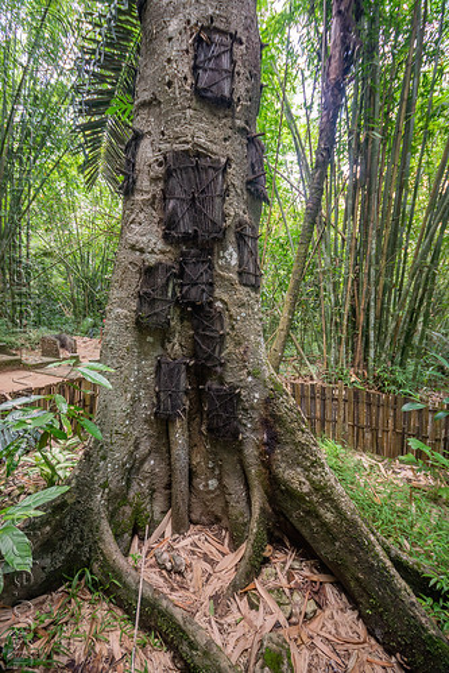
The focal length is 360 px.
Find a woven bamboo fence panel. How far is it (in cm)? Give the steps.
Pixel: (368, 418)
Edges: (293, 395), (448, 439)
Apparent size = √((448 - 293)² + (439 - 395)²) = 161 px
Physical size ≈ 177.7 cm
Distance = focal length × physical size / apparent size = 360 × 177.7 / 161 = 397.3 cm
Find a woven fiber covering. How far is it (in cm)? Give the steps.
Pixel: (193, 197)
Edges: (193, 157), (194, 238)
Apparent size = √((194 - 193)² + (238 - 157)²) = 81 px
Physical size ≈ 52.2 cm
Distance = focal length × physical size / apparent size = 360 × 52.2 / 81 = 232.0 cm
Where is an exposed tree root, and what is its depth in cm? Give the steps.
Pixel: (255, 521)
Edges: (244, 586), (254, 439)
Apparent size = √((254 - 244)² + (586 - 439)²) = 147 px
Physical size ≈ 92.3 cm
Distance = focal length × physical size / apparent size = 360 × 92.3 / 147 = 226.0 cm
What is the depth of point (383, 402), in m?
3.801
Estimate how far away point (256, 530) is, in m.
2.230
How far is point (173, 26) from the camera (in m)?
2.427
